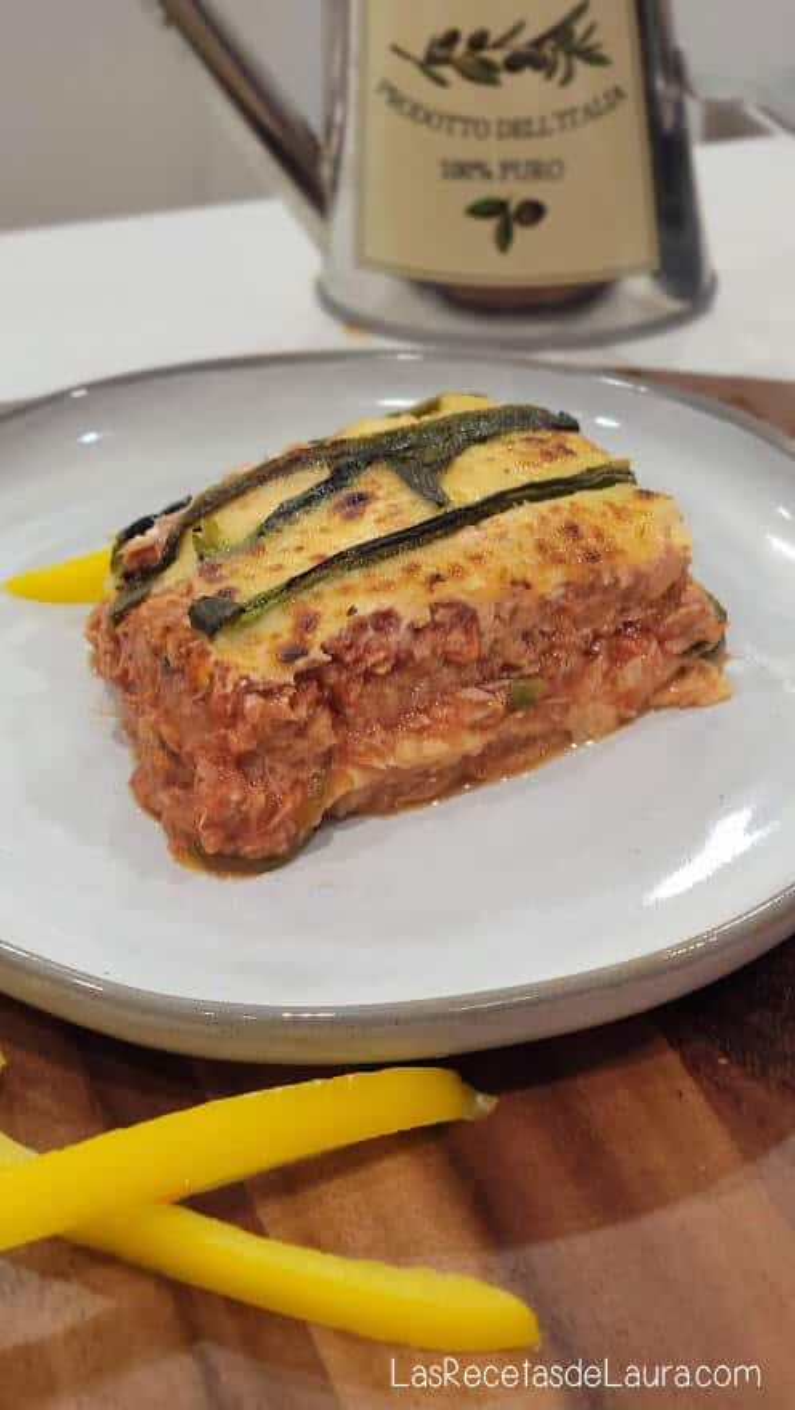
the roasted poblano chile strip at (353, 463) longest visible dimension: 9.9 centimetres
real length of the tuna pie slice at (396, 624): 11.8 centimetres
